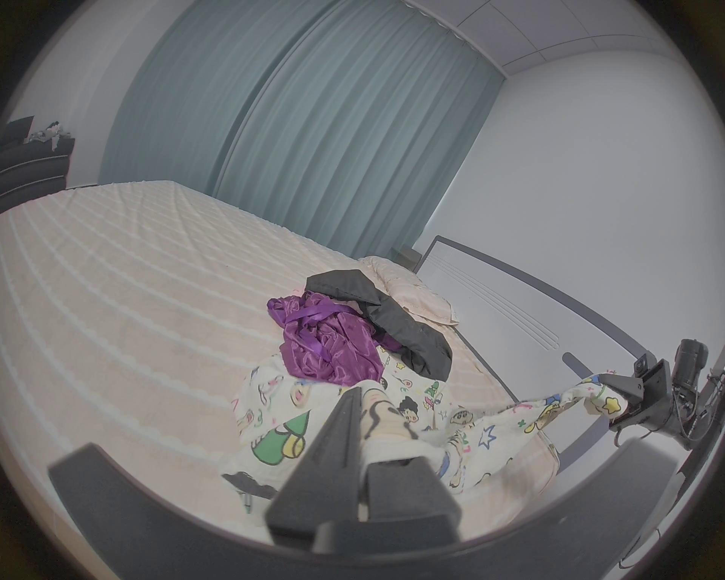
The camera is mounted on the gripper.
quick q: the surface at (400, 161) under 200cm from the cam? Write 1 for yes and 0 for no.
1

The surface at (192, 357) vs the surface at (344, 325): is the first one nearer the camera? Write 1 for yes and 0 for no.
1

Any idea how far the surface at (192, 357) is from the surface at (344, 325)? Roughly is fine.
around 31cm

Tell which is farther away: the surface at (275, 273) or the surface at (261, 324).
the surface at (275, 273)

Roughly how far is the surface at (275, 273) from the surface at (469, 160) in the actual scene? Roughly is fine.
around 183cm

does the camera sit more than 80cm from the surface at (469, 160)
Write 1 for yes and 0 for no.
1

